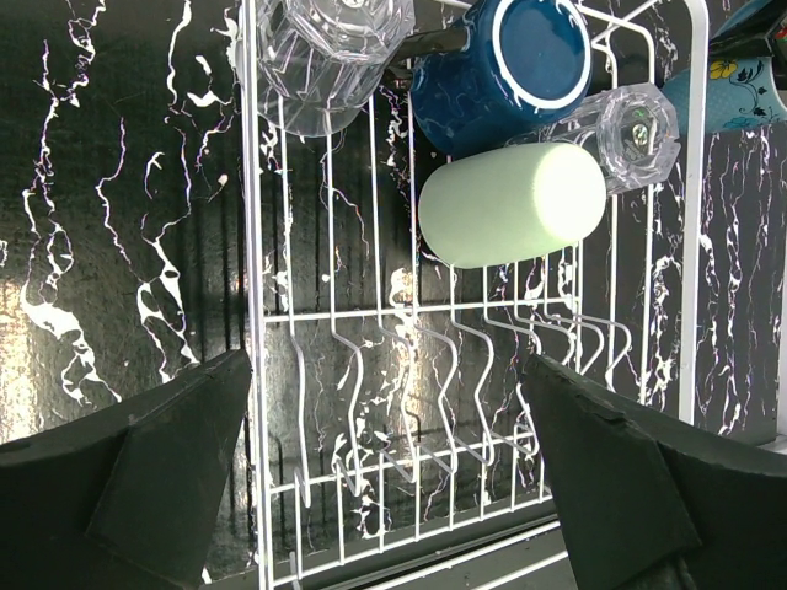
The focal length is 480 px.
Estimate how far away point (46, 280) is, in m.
0.255
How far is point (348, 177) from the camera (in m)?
0.332
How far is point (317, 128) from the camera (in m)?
0.288
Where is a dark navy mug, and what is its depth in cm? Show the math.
Position in the image: (518, 76)
Opposite edges: (413, 105), (587, 31)
Apparent size = sqrt((587 - 413)^2 + (105 - 31)^2) = 189 px
Real size ≈ 11.4 cm
Depth = focal length * real size / apparent size = 480 * 11.4 / 189 = 29.0 cm
